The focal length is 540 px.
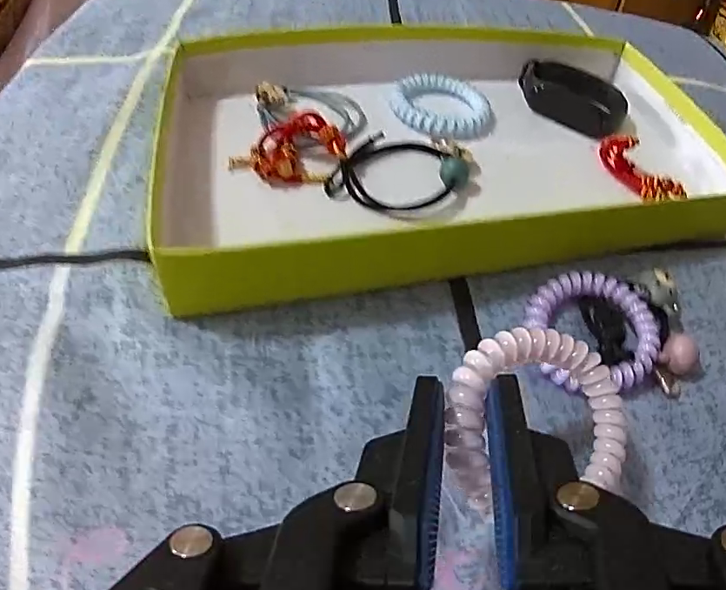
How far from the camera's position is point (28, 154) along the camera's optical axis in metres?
0.231

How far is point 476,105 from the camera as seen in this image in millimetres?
268

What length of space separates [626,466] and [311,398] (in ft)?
0.350

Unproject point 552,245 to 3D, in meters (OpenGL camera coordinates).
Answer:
(0.073, 0.019, -0.198)

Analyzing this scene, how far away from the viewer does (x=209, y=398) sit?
0.549 ft

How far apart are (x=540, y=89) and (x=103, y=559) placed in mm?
291

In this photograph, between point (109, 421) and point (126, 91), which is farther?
point (126, 91)

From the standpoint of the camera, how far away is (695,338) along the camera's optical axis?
19.1cm

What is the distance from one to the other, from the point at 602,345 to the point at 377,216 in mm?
103

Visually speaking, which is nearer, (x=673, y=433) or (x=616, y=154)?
(x=673, y=433)

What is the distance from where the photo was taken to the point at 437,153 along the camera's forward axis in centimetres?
24.3

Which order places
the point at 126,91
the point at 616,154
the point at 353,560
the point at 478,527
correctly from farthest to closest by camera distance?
1. the point at 126,91
2. the point at 616,154
3. the point at 478,527
4. the point at 353,560

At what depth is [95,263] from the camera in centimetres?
19.5

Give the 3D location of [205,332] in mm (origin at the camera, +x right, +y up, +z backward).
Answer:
(-55, -14, -182)

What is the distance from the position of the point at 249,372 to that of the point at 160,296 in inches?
1.84

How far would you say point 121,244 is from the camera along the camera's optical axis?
20.1 cm

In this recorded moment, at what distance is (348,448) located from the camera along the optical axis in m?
0.162

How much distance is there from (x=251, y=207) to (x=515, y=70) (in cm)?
18.5

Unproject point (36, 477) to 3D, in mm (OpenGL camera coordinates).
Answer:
(-108, -59, -142)

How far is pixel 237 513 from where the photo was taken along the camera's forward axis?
147 mm

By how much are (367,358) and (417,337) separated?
0.020 meters

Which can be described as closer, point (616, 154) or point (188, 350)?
point (188, 350)

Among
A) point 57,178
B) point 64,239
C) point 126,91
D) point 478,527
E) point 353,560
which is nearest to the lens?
point 353,560
